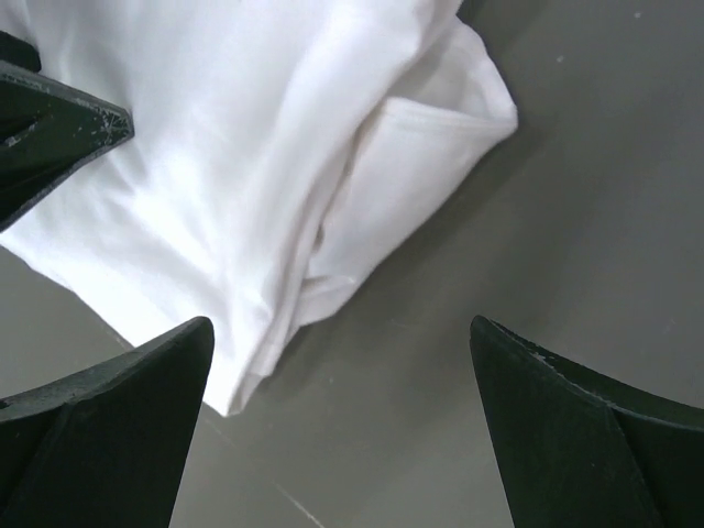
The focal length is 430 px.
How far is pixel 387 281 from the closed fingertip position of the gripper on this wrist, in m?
0.050

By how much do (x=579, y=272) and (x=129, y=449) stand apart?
165 mm

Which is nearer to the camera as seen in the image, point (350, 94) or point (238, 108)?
point (350, 94)

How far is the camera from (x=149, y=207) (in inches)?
7.36

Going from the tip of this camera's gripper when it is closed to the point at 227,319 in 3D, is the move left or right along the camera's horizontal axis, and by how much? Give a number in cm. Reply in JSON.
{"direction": "left", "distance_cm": 5.1}

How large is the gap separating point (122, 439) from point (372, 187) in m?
0.107

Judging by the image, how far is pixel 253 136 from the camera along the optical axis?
171 mm

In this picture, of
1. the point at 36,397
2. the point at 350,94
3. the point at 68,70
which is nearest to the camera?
the point at 36,397

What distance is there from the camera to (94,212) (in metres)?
0.192

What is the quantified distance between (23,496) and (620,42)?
206mm

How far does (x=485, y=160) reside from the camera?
0.566ft

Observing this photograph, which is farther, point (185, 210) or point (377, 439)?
point (377, 439)

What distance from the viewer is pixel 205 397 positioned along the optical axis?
0.644 feet

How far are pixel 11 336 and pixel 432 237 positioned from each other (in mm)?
260

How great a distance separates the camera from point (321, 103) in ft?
0.499

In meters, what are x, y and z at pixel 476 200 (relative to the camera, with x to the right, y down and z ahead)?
(0.051, -0.027, 0.176)

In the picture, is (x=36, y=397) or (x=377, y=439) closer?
(x=36, y=397)

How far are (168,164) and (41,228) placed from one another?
7.3cm

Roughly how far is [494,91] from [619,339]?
0.110 meters

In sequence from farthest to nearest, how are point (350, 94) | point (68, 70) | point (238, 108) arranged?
point (68, 70)
point (238, 108)
point (350, 94)

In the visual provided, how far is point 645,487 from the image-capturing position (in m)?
0.063

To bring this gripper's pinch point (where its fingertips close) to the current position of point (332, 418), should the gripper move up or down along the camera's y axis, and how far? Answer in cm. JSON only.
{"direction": "down", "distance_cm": 5.5}

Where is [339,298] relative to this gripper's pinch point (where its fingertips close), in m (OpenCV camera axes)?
(-0.002, -0.007, 0.039)

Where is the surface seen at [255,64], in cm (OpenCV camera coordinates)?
(-3.7, -7.9, 16.5)

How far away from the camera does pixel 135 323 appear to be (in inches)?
7.86

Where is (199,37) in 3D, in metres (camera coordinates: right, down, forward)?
(-0.061, -0.092, 0.170)

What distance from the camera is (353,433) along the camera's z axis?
0.213 meters
